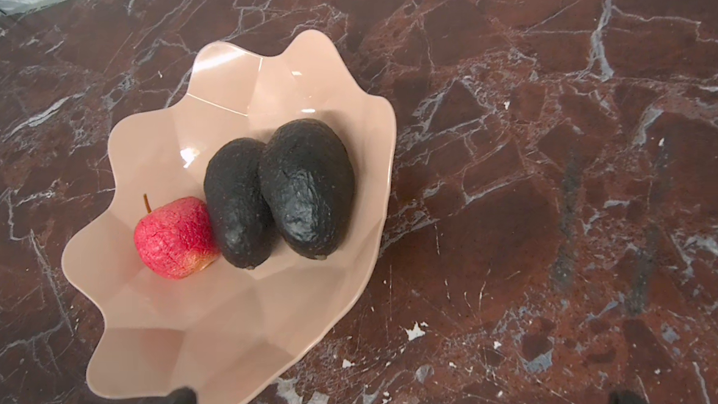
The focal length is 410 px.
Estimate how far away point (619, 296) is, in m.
0.241
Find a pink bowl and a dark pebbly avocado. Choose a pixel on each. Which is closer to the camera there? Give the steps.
Pink bowl: at (210, 332), depth: about 28.6 cm
Dark pebbly avocado: at (308, 174), depth: about 25.9 cm
Compare the depths: 25.9 < 28.6
Closer to the camera: dark pebbly avocado
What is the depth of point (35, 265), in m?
0.402
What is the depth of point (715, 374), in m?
0.214
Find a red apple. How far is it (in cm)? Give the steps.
Location: (174, 233)
Edges: (164, 204), (185, 276)
Size in the image = sqrt((185 - 164)^2 + (276 - 204)^2) = 75 px
Physical size: about 4.9 cm
Distance = focal length * physical size / size in the image = 410 * 4.9 / 75 = 26.8 cm
